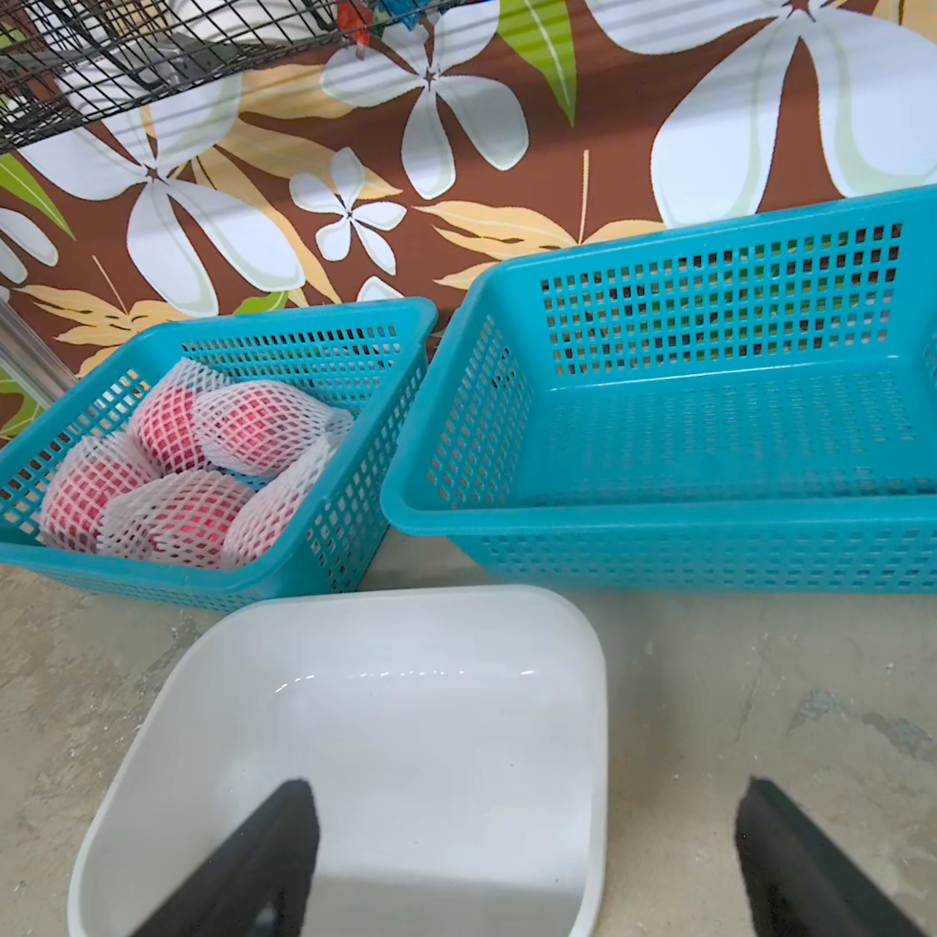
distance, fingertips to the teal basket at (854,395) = 405mm
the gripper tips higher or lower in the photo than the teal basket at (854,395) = lower
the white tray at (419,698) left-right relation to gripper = left
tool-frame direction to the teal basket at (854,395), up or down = down
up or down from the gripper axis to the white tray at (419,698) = down
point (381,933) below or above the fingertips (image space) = below
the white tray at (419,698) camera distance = 334mm
